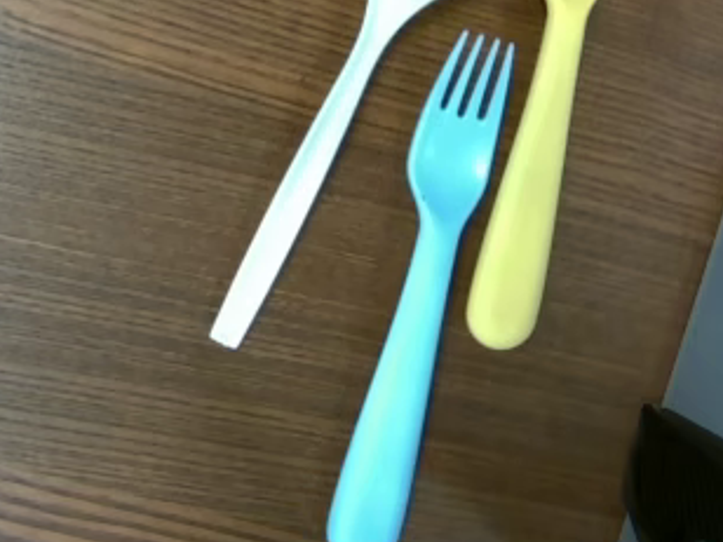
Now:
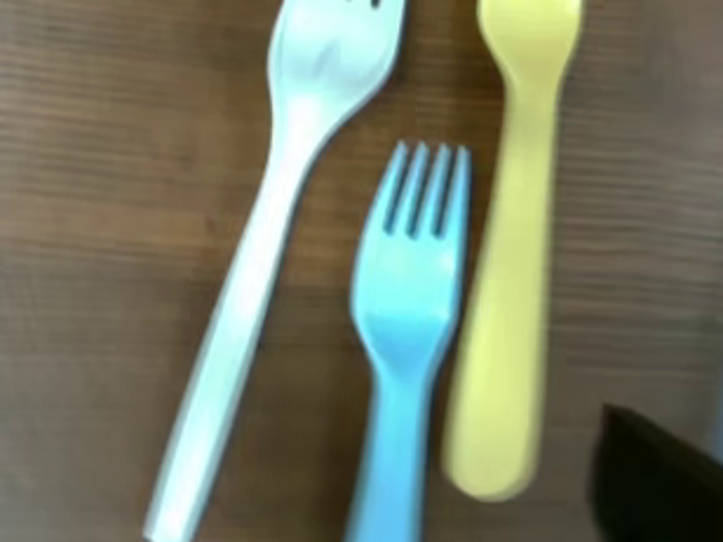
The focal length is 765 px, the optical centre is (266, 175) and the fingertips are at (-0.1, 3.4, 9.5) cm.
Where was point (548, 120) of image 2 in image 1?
[576, 41]
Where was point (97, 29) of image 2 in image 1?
out of view
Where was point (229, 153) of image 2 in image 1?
[326, 28]
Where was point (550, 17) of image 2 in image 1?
out of view
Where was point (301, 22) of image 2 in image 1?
out of view
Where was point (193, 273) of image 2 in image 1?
[285, 114]
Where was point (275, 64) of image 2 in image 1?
out of view
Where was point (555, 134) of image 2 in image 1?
[580, 57]
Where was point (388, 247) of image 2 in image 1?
[442, 120]
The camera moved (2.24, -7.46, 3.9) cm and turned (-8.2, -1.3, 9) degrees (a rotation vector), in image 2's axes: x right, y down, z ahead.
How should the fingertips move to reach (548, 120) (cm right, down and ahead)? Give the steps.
Same point in image 1: (576, 41)
Lens distortion: small
Without the rotation = (576, 41) rotated by (8.2, 1.3, -9) degrees = (575, -129)
Shift in y = -129 − 120 = -249 px
Pixels from centre = -129 − 175 = -304 px
Depth = (focal length × move down − pixels from centre × move ahead) / shift = (765 × (-7.46) − (-304) × 3.9) / (-249) = (-5706.9 − (-1185.6)) / (-249) = -4521.3 / (-249) = 18.2 cm
Right of the camera = (x − centre x) × depth / focal length = (548 − 266) × 18.2 / 765 = 6.7 cm
Down from the camera = (y − centre y) × depth / focal length = (120 − 175) × 18.2 / 765 = -1.3 cm
From the fingertips = (right, down, depth) − fingertips = (6.7, -1.3, 18.2) − (-0.1, 3.4, 9.5) = (6.8, -4.7, 8.7) cm
Would the fingertips close on that exact spot? no
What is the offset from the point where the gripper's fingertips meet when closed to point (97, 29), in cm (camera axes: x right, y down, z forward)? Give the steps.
Same point in image 1: out of view, so can't triangulate
Estimated depth ≈ 17.5 cm
Right of the camera = (x − centre x) × depth / focal length = (97 − 266) × 17.5 / 765 = -3.9 cm
Down from the camera = (y − centre y) × depth / focal length = (29 − 175) × 17.5 / 765 = -3.3 cm
From the fingertips = (right, down, depth) − fingertips = (-3.9, -3.3, 17.5) − (-0.1, 3.4, 9.5) = (-3.8, -6.7, 8.0) cm
Would the fingertips close on that exact spot? no
